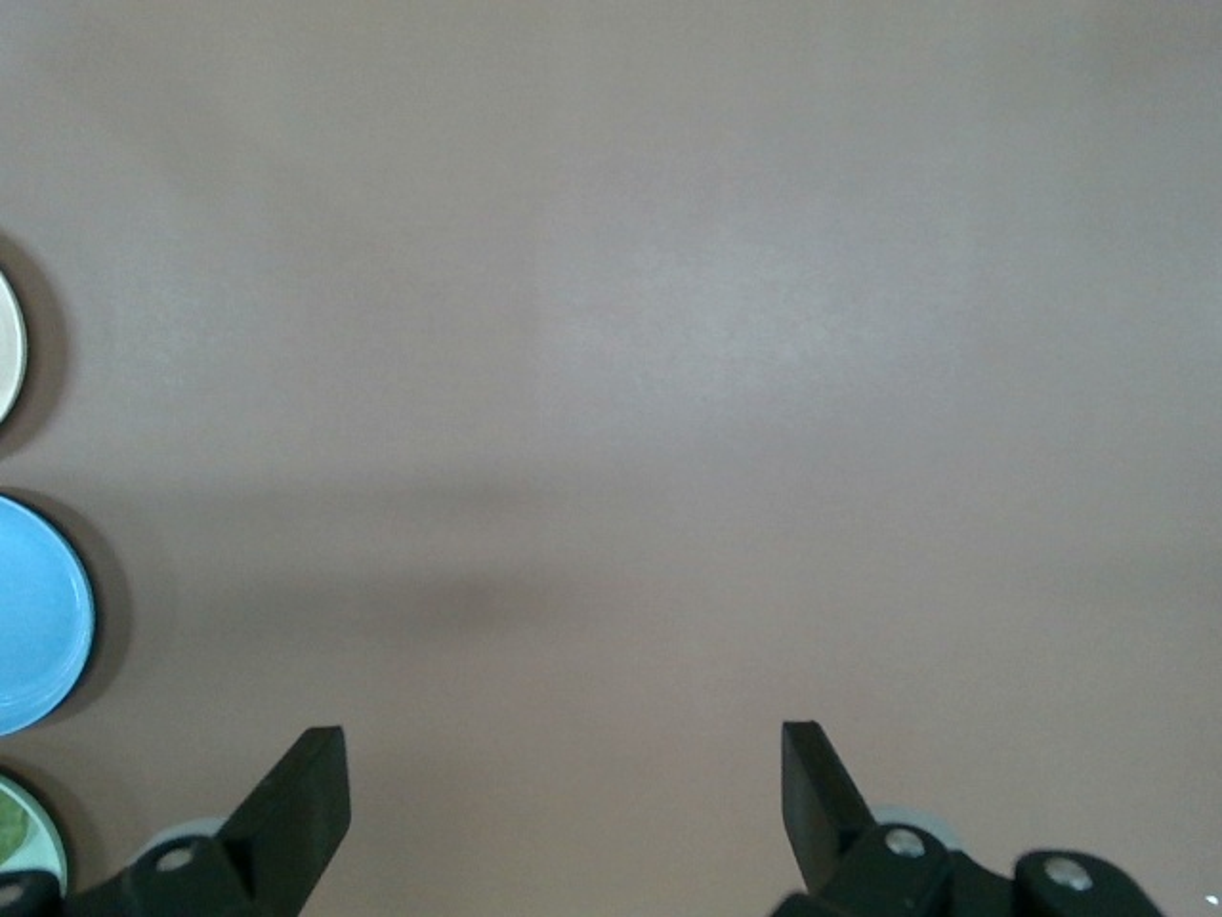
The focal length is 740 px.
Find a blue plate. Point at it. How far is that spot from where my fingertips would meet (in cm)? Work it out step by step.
Where the fingertips would meet: pixel (567, 730), depth ~ 16.4 cm
Blue plate: pixel (44, 583), depth ~ 58.3 cm
Forward = object depth - fingertip depth = 58.3 - 16.4 = 41.9 cm
Right of the fingertips ~ -44.4 cm
Down from the fingertips ~ 3.8 cm
Straight-line distance = sqrt(forward**2 + right**2 + down**2) = sqrt(41.9**2 + (-44.4)**2 + 3.8**2) = 61.2 cm
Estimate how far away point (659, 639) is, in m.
0.60
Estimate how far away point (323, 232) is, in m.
0.56
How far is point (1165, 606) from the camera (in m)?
0.60
